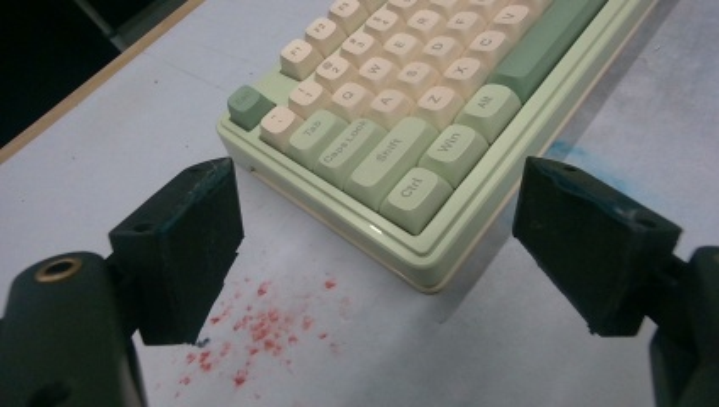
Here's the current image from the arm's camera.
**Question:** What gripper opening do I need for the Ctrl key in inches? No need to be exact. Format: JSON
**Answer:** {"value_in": 1}

